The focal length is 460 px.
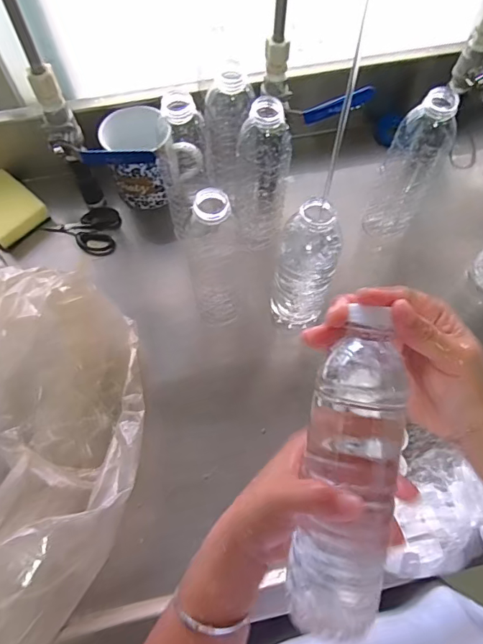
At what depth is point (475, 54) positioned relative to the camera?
557mm

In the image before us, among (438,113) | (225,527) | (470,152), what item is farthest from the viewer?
(470,152)

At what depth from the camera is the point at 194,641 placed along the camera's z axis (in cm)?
30.5

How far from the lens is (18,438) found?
0.488 meters

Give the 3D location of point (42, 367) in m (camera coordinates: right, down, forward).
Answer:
(-0.233, 0.054, 0.543)

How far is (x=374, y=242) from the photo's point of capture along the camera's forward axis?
0.650 meters

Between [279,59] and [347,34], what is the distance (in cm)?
21.4

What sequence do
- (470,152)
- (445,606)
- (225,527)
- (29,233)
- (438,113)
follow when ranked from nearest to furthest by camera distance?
1. (225,527)
2. (445,606)
3. (438,113)
4. (29,233)
5. (470,152)

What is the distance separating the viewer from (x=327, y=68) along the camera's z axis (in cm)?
65.6

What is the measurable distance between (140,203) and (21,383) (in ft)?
0.924

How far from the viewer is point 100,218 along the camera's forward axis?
65.7 centimetres

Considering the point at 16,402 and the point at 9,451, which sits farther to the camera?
the point at 16,402

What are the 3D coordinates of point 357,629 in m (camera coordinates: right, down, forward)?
(0.075, 0.198, 0.298)

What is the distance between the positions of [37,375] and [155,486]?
19.0 centimetres

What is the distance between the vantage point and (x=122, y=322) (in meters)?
0.528

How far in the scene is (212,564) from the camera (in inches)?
12.21

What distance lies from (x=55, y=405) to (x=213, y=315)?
0.208 m

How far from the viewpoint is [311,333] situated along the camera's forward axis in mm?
304

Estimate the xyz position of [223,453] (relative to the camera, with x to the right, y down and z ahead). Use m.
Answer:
(-0.021, 0.154, 0.541)

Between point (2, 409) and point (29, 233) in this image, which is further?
point (29, 233)

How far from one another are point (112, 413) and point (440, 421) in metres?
0.350

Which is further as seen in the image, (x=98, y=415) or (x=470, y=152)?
(x=470, y=152)

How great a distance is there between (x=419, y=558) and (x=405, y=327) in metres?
0.269
